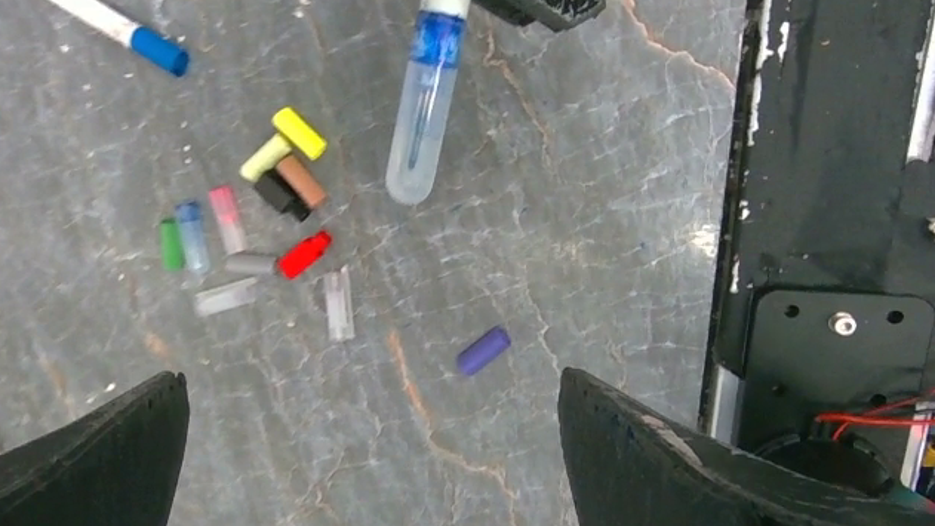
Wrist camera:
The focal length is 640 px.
Relative to the end effector, the blue cap at pixel (166, 55) falls on the left.
The forward offset of the red cap at pixel (301, 257) from the gripper's fingertips along the gripper's pointing direction is 6.8 inches.
Measured at the fingertips, my distance to the green cap at pixel (171, 237) is 11.0 inches.
Compared with the fingertips, the red cap at pixel (301, 257) sits off to the side by 1.6 inches left.
The fingertips would draw even with the blue cap at pixel (166, 55) after a forward move of 9.9 inches.
